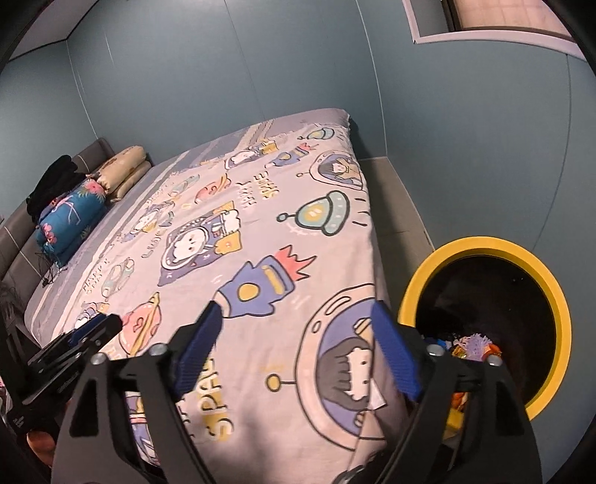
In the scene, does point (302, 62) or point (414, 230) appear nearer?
point (414, 230)

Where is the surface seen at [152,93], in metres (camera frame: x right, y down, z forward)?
(-1.243, -1.273, 1.348)

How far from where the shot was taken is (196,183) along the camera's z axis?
933mm

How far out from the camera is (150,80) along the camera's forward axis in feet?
4.12

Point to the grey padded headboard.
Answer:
(22, 223)

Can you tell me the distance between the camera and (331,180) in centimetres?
61.7

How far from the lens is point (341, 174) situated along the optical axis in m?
0.64

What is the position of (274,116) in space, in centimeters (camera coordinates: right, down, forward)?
(-17.4, -94.4, 153.0)

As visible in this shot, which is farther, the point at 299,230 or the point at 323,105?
the point at 323,105

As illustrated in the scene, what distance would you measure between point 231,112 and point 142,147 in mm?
962

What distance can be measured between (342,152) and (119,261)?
92.5 cm

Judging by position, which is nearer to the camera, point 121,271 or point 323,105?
point 121,271

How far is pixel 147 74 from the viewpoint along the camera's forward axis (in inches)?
47.73

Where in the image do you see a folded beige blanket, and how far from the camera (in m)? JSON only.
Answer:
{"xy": [123, 167], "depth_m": 1.415}

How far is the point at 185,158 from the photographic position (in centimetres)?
151.2

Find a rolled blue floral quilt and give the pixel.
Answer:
(70, 220)

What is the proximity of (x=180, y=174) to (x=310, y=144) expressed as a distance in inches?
32.12

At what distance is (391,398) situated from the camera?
22.7 centimetres

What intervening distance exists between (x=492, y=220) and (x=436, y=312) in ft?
1.12

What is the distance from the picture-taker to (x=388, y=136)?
1459mm
